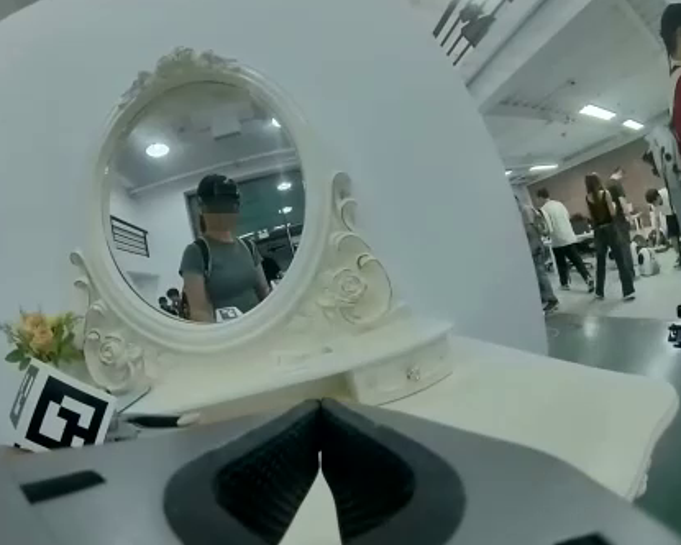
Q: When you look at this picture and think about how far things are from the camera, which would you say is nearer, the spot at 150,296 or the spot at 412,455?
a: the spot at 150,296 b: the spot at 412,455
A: b: the spot at 412,455
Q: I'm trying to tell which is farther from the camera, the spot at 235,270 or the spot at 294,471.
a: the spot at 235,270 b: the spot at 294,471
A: a: the spot at 235,270
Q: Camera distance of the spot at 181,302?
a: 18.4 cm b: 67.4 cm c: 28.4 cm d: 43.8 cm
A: d: 43.8 cm
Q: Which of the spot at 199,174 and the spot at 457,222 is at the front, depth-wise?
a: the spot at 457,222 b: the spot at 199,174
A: b: the spot at 199,174
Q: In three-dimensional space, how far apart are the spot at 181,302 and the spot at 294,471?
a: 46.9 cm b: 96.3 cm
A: a: 46.9 cm
